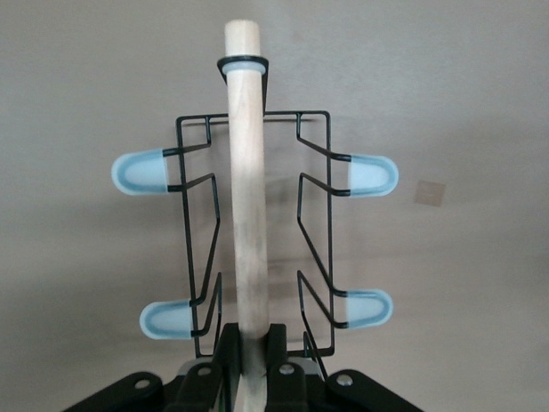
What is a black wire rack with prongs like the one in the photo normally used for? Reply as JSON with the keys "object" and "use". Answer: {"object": "black wire rack", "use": "holding or hanging items"}
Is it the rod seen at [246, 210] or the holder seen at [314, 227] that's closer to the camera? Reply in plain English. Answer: Comparing the rod seen at [246, 210] and the holder seen at [314, 227], the smaller distance from the camera belongs to the rod.
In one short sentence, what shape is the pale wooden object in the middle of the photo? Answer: It is a long, straight, round stick.
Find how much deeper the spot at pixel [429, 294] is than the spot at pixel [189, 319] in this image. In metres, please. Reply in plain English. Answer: Relative to the spot at pixel [189, 319], the spot at pixel [429, 294] is further back by 0.203 m.
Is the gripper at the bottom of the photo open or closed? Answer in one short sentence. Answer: The gripper is partly open, with its jaws on either side of the wooden stick.
